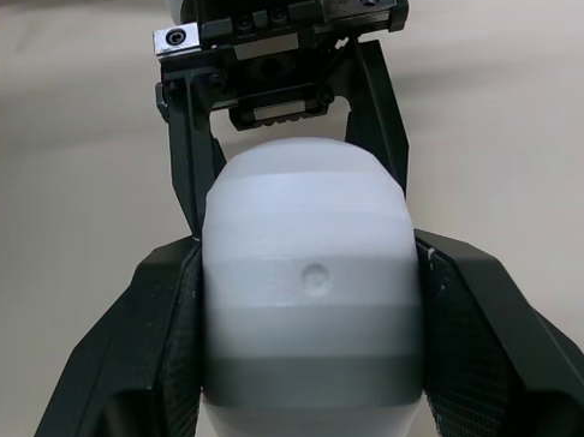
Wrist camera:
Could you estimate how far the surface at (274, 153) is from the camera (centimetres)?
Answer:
roughly 9.1 cm
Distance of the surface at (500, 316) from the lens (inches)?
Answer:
roughly 2.5 in
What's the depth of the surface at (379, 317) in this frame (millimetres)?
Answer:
roughly 77 mm
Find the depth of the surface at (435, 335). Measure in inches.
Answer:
roughly 3.1 in
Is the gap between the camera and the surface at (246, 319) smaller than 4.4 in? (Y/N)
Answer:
Y
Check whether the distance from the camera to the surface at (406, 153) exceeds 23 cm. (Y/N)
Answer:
N
